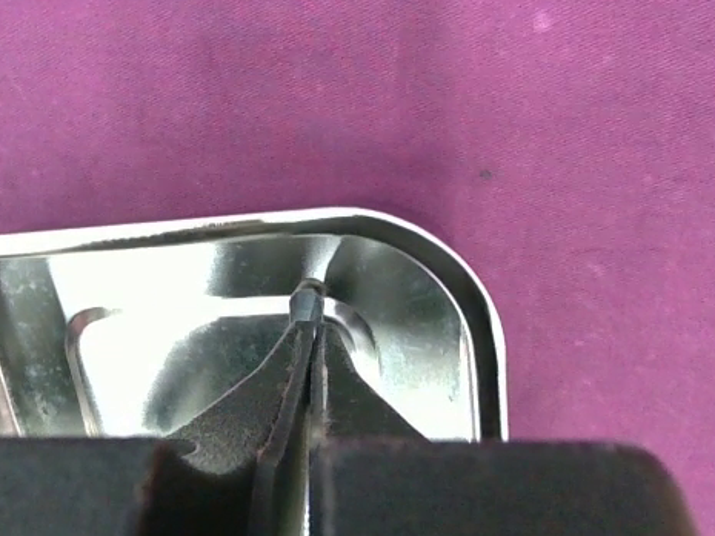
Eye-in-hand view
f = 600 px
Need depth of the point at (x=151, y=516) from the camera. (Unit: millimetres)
~33 mm
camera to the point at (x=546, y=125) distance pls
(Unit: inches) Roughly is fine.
~5 in
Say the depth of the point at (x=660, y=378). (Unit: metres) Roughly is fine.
~0.15 m
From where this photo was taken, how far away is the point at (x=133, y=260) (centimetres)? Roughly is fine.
~16 cm
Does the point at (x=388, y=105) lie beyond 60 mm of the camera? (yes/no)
yes
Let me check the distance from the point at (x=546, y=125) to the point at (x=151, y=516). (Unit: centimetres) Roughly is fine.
~13 cm
